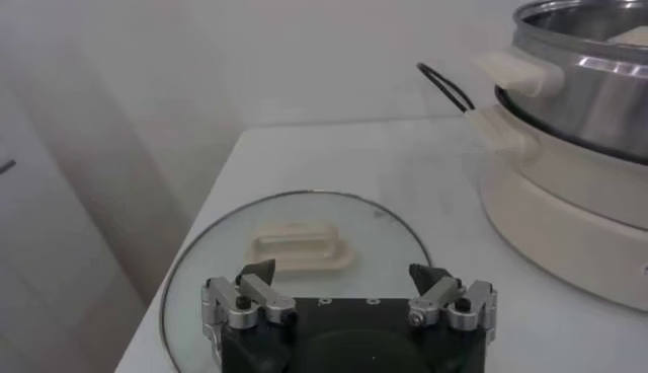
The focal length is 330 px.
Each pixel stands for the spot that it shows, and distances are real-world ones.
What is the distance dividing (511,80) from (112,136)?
684 millimetres

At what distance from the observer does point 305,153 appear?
0.564 meters

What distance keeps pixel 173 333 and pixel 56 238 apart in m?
0.360

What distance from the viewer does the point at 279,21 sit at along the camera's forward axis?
54.1 centimetres

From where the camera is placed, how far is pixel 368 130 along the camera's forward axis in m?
0.620

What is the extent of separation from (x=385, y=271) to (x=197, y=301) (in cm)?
19.6

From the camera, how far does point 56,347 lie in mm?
518

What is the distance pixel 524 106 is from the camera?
307 millimetres

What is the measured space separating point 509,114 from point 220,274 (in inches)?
13.32

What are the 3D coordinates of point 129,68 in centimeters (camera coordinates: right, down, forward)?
(-34.4, -20.9, 57.8)

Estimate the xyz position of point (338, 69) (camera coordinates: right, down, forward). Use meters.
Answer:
(0.023, -0.208, 0.586)

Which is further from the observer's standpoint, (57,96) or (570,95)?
(57,96)

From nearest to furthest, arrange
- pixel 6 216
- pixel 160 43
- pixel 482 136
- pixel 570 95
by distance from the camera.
pixel 570 95 < pixel 482 136 < pixel 6 216 < pixel 160 43

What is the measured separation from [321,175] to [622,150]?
1.141 feet

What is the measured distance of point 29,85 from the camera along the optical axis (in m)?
0.590

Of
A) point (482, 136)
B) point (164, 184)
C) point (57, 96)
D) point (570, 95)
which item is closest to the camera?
point (570, 95)

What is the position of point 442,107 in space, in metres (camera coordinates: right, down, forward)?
(0.223, -0.152, 0.631)

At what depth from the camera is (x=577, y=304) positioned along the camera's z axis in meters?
0.315

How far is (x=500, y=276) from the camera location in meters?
0.347

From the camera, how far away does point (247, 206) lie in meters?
0.450

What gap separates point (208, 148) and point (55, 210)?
0.268m

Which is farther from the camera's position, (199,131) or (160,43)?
(199,131)

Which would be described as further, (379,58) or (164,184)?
(164,184)
